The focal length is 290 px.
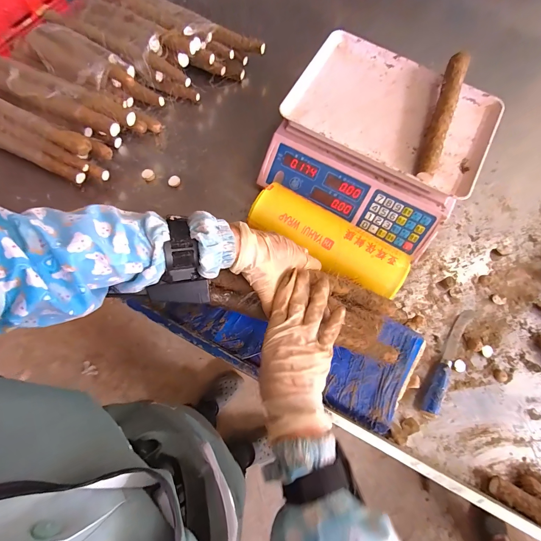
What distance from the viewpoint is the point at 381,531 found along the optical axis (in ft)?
0.764

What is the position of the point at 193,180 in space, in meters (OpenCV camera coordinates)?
(-0.156, -0.181, 0.603)

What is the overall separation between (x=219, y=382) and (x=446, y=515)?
1059 mm

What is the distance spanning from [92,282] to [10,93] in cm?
53.1

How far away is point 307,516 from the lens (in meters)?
0.234

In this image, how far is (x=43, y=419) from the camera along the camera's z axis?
178 millimetres

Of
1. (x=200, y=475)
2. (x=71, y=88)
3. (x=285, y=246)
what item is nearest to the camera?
(x=200, y=475)

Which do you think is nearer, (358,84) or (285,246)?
(285,246)

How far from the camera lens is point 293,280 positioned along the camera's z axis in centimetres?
36.3

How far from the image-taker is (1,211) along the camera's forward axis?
0.242 m

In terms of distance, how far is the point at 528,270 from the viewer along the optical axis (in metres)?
0.568

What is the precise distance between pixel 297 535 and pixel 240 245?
0.895ft

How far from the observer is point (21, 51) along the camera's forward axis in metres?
0.631

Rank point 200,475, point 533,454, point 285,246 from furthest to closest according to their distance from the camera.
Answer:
point 533,454 > point 285,246 > point 200,475

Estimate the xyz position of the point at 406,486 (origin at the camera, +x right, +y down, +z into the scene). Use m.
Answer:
(0.561, 0.892, 1.171)

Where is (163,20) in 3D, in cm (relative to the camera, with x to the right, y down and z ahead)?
(-22.8, -53.5, 64.7)

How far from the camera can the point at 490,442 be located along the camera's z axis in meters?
0.463

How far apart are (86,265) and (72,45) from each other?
1.913 feet

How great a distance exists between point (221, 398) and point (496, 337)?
0.960m

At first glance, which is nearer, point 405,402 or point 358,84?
point 405,402

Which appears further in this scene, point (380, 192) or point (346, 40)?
point (346, 40)

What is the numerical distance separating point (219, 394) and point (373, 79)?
1122 mm

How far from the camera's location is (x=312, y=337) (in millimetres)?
345
